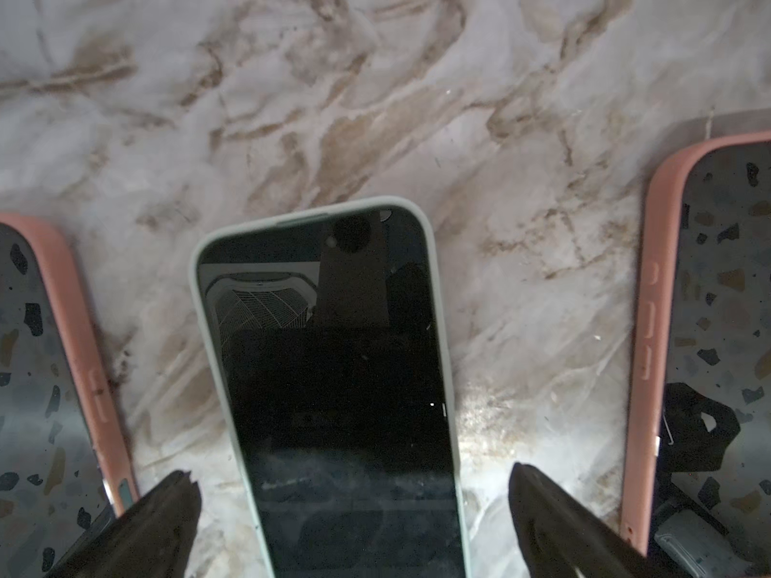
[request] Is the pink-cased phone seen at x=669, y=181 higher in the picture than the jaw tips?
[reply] yes
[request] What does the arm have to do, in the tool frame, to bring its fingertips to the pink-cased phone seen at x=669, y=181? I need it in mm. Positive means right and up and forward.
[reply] +94, +74, +39
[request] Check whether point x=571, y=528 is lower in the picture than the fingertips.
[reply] yes
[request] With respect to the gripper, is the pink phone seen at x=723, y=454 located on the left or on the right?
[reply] right
